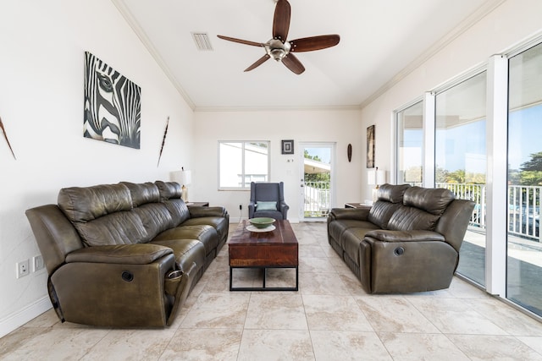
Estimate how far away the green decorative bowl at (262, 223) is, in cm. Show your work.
Edges: (249, 222), (275, 220)
Physical size ≈ 30.4 cm
Size in pixels = √((275 - 249)² + (222 - 220)²) = 26 px
Focal length ≈ 230 px
Depth = focal length × physical size / size in pixels = 230 × 30.4 / 26 = 268.9 cm
